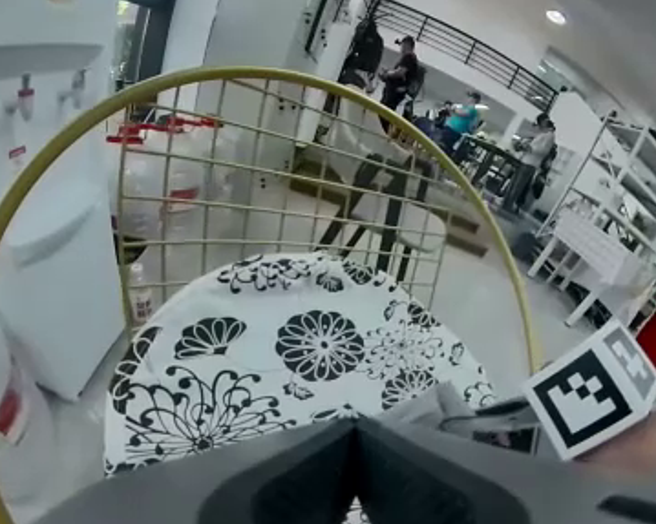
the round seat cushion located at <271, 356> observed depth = 270 millimeters.
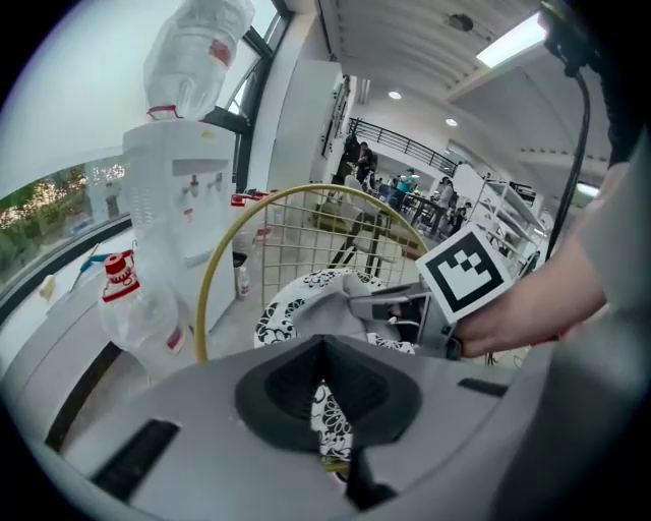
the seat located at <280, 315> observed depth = 274 millimeters.
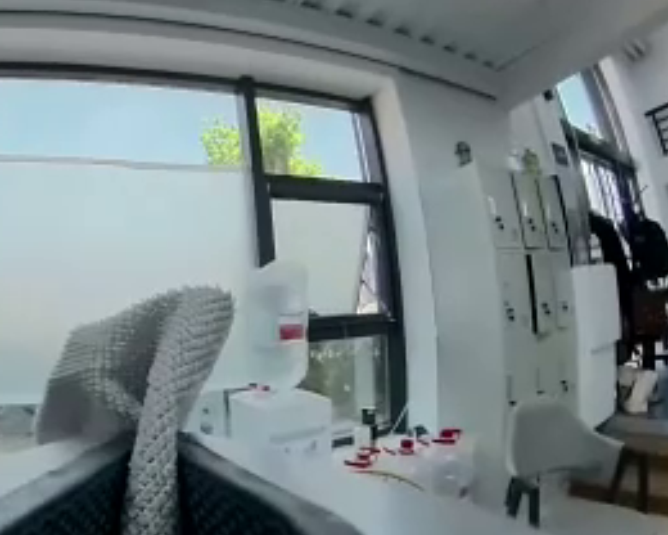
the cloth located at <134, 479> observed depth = 80 millimeters.
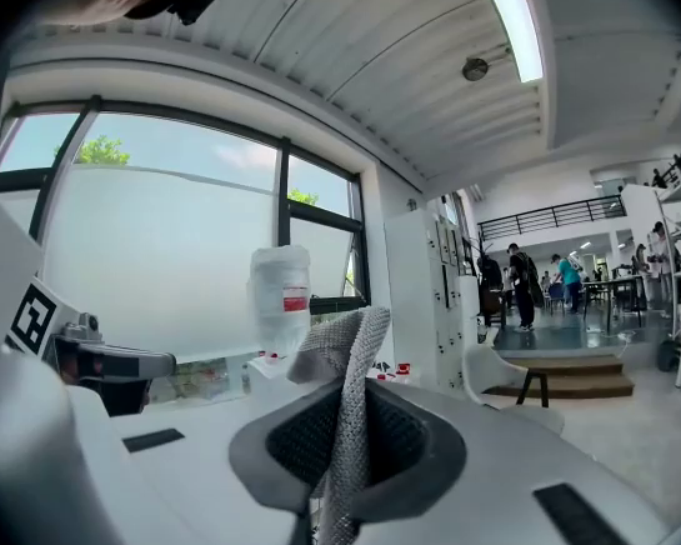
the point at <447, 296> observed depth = 1584 millimeters.
